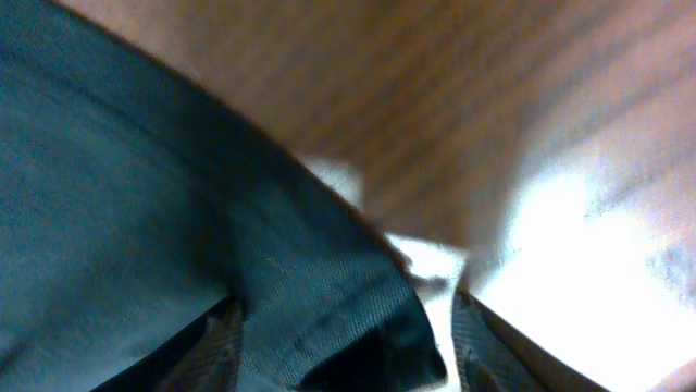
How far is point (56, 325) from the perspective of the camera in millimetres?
105

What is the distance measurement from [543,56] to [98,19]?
89mm

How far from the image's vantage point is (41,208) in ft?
0.293

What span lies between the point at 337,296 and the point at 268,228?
2.6cm

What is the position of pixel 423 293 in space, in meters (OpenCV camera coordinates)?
(0.021, 0.027, 0.095)

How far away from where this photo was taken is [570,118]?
68 millimetres

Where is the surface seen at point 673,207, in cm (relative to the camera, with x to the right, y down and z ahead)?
(6.8, 0.3, 7.2)

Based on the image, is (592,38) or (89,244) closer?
(592,38)

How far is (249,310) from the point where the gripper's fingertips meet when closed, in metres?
0.026

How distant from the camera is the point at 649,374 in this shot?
0.094 meters

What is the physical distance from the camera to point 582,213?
7.6 centimetres

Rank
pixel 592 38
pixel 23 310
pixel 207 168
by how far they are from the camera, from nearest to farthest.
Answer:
pixel 592 38 < pixel 207 168 < pixel 23 310

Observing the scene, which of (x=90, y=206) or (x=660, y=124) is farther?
(x=90, y=206)

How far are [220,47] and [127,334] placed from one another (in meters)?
0.087

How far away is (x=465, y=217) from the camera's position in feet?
0.270

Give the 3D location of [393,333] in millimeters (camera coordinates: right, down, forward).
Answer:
(13, 38, 97)

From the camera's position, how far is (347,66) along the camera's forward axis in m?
0.071

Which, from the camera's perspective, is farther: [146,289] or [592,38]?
[146,289]

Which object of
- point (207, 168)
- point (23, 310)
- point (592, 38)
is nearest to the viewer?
point (592, 38)

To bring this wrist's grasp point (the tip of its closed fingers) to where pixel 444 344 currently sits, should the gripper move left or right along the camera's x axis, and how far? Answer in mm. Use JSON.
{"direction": "right", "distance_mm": 29}

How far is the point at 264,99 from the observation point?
0.078 m

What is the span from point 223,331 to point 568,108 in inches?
3.38

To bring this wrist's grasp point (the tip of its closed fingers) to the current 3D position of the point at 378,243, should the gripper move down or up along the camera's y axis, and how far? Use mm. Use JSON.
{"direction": "up", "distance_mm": 23}

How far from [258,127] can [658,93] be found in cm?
7.8

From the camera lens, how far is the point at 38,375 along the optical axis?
114 millimetres

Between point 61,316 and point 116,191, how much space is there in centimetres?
4.9

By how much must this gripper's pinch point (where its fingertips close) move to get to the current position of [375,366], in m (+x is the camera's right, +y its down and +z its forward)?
(0.009, 0.015, 0.007)
